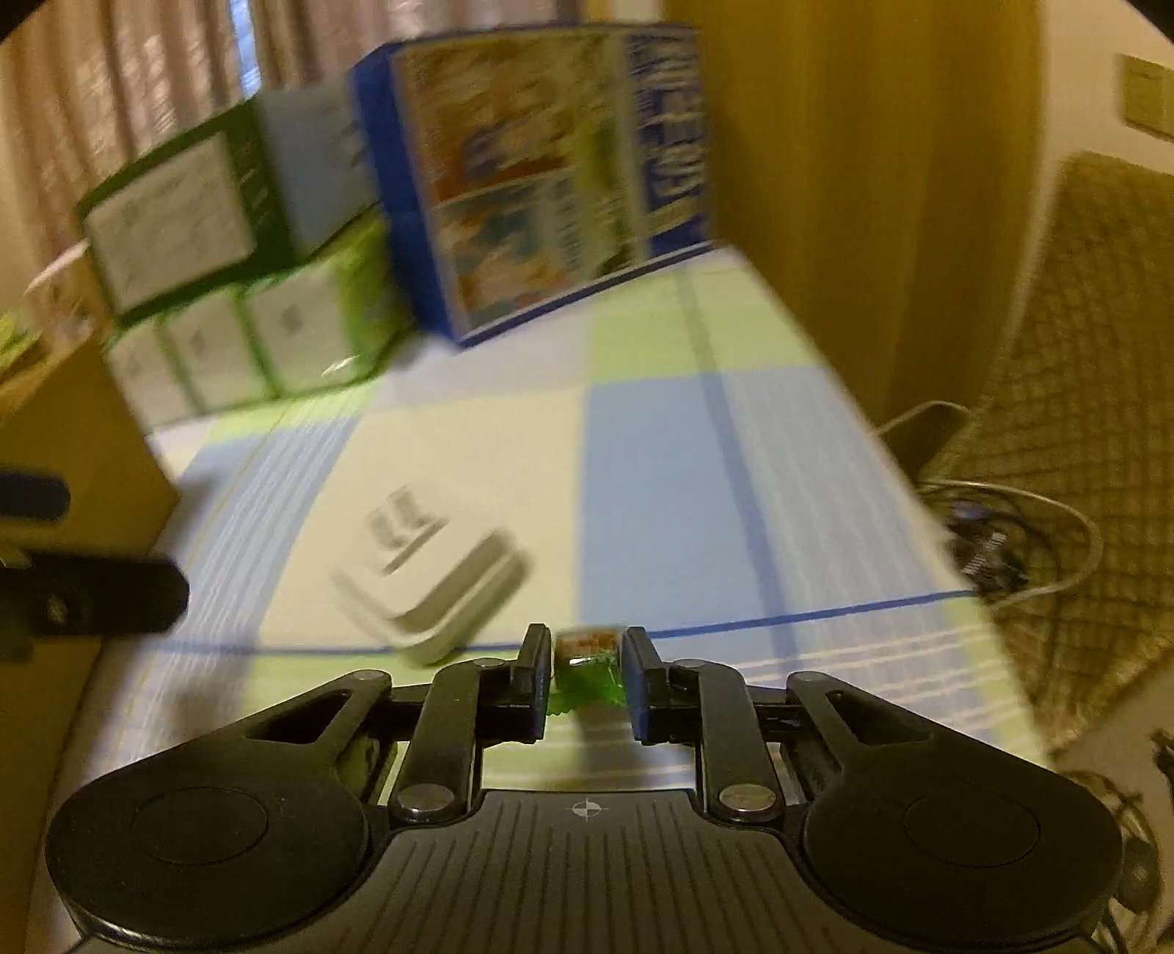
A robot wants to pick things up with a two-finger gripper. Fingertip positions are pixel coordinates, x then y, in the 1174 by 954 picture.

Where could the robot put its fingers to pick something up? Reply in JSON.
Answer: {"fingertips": [[360, 643], [469, 500]]}

